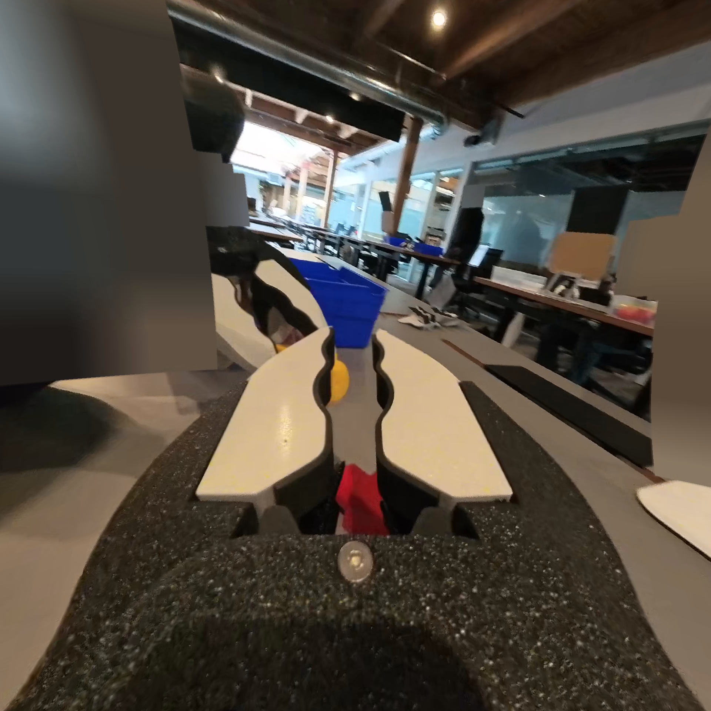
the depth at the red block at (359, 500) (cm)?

Roughly 18cm

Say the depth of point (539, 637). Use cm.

Roughly 4cm

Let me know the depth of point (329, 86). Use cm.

Roughly 440cm

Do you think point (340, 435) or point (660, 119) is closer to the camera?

Point (340, 435)

